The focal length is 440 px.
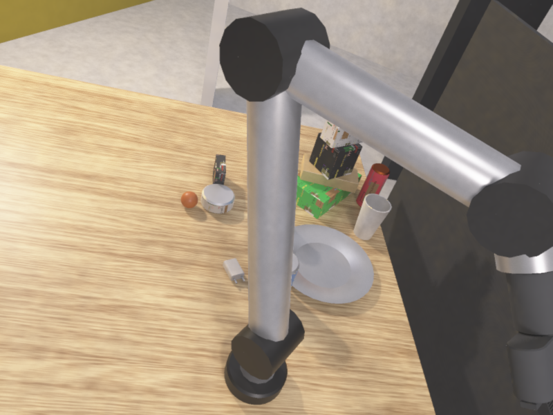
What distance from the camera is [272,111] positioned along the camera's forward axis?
0.494 metres

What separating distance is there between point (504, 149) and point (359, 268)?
1.628 ft

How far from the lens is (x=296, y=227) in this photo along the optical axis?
112.8 cm

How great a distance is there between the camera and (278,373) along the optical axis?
79.4cm

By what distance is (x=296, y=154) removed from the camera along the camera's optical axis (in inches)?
21.35

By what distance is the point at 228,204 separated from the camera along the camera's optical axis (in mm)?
1110

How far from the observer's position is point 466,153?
1.469 feet

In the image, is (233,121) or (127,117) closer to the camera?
(127,117)

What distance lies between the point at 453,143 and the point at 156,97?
1.219 meters

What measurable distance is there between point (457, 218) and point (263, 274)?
88.2 centimetres

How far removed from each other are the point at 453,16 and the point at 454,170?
1982 mm

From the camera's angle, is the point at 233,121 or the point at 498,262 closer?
the point at 498,262

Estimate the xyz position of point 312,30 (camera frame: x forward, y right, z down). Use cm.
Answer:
(47.5, 3.8, -19.2)

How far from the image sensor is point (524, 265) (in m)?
0.451

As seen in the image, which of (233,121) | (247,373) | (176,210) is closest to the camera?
(247,373)

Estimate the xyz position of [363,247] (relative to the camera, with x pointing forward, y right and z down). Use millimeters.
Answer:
(1155, 230, 106)

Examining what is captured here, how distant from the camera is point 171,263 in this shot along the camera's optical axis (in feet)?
3.174

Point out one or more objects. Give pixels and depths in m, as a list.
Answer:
- ball [189,199]: 1.083 m
- charger [233,270]: 0.971 m
- box [334,158]: 1.144 m
- can [217,198]: 1.110 m
